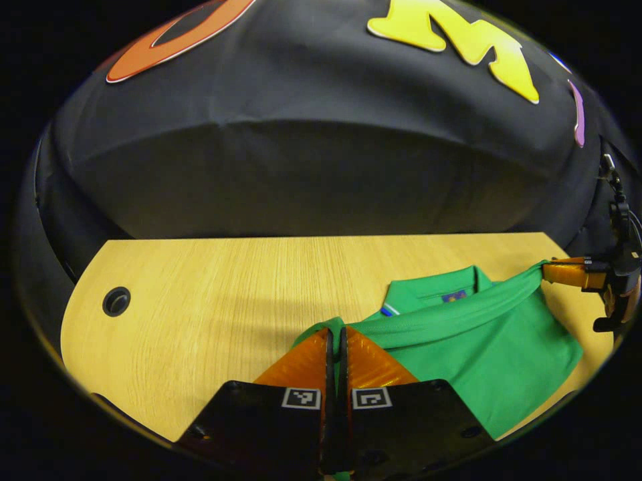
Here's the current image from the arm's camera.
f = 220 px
Straight-line distance, the green shirt at (x=489, y=347) to the lifted hem at (x=449, y=314): 7.1 cm.
Straight-line distance, the wooden table at (x=216, y=281) to the surface at (x=425, y=200): 28.2 cm.
Straight-line distance, the surface at (x=354, y=210) to the surface at (x=235, y=285): 17.1 cm.
Straight-line distance, the surface at (x=323, y=204) to the surface at (x=319, y=157): 6.5 cm.
Straight-line distance, the surface at (x=359, y=302) to the surface at (x=230, y=290): 13.6 cm.
Depth comparison of the green shirt at (x=489, y=347) and the surface at (x=425, y=200): the farther is the surface at (x=425, y=200).
